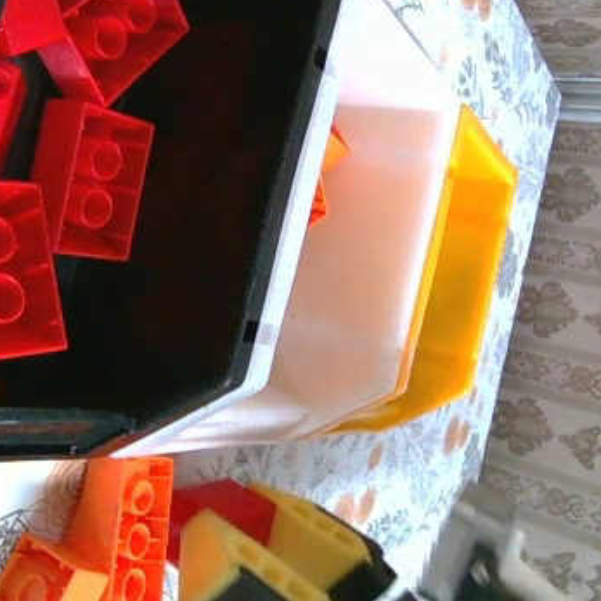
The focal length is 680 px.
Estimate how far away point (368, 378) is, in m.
0.305
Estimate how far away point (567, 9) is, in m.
0.638
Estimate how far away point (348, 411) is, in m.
0.311
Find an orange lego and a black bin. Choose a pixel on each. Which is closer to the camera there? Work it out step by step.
Orange lego: pixel (115, 534), depth: about 24.9 cm
Black bin: pixel (161, 323), depth: about 21.9 cm
Depths: 21.9 < 24.9
Closer to the camera: black bin
